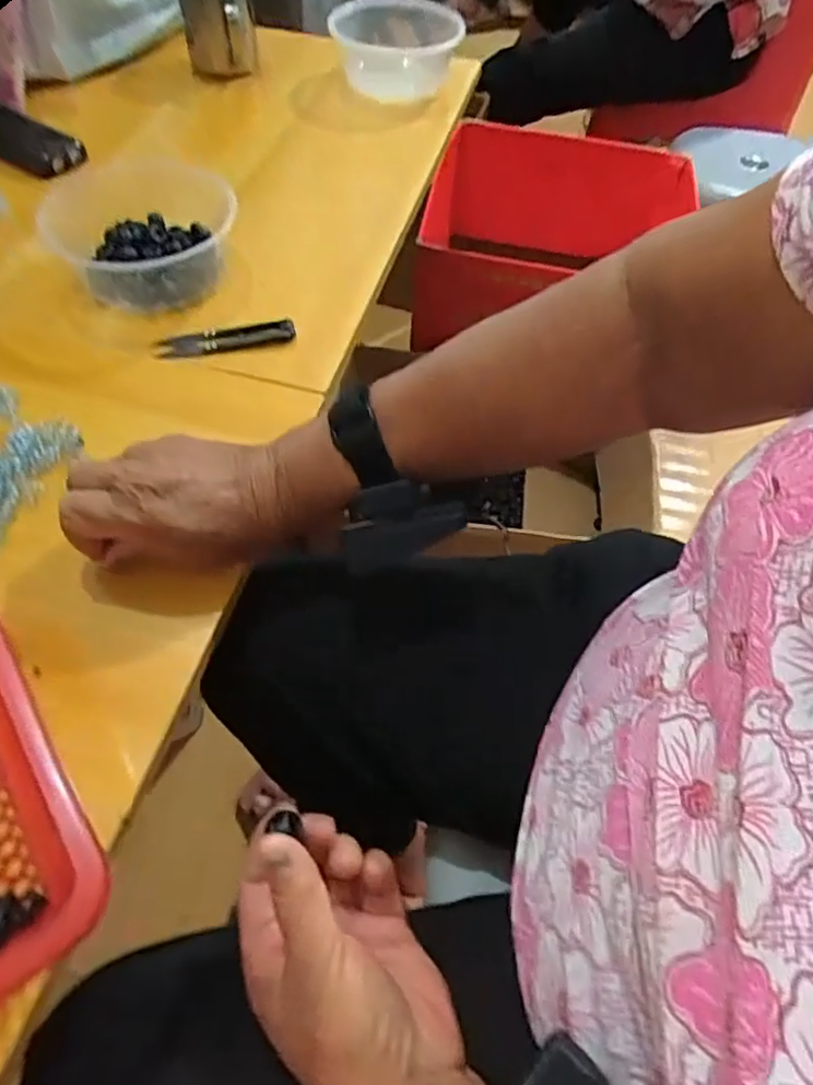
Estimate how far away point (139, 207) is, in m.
0.49
